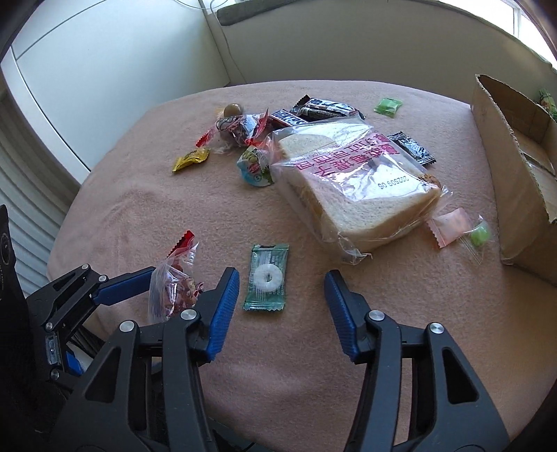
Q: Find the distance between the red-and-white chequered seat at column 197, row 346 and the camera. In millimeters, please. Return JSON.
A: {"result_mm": null}
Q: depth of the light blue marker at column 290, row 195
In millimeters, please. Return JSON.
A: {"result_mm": null}
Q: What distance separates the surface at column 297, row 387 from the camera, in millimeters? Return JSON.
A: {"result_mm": 92}
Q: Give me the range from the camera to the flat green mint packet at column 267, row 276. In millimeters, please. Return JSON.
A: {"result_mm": 130}
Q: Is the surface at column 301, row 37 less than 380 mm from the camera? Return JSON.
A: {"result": false}
